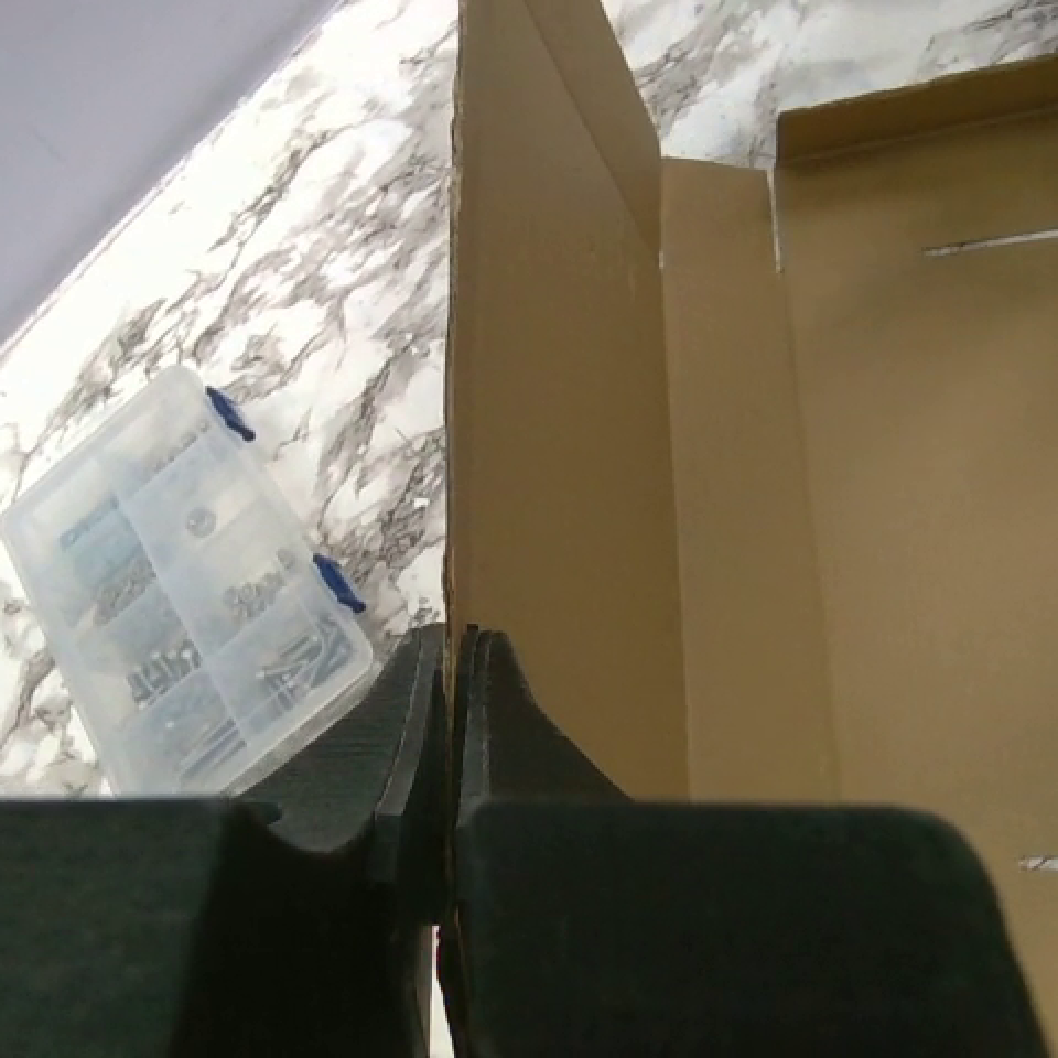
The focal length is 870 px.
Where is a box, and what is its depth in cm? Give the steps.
Location: (201, 640)
Opposite edges: (57, 663), (297, 522)
Size in pixels = √((297 - 57)² + (663 - 522)²) = 278 px
Physical size ≈ 13.8 cm
Depth = focal length × physical size / size in pixels = 870 × 13.8 / 278 = 43.2 cm
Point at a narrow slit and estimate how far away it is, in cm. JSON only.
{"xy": [1054, 232], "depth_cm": 36.2}
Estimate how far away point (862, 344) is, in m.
0.375
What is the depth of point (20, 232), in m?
0.532
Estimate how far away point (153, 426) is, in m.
0.440
